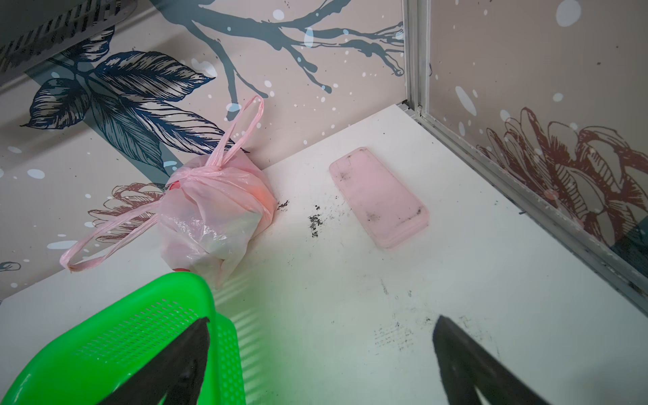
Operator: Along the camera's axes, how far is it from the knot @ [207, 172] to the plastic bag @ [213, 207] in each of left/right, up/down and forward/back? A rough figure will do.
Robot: Right: 0.03 m, then down: 0.06 m, then back: 0.04 m.
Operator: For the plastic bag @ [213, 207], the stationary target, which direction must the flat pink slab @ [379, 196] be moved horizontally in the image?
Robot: Left.
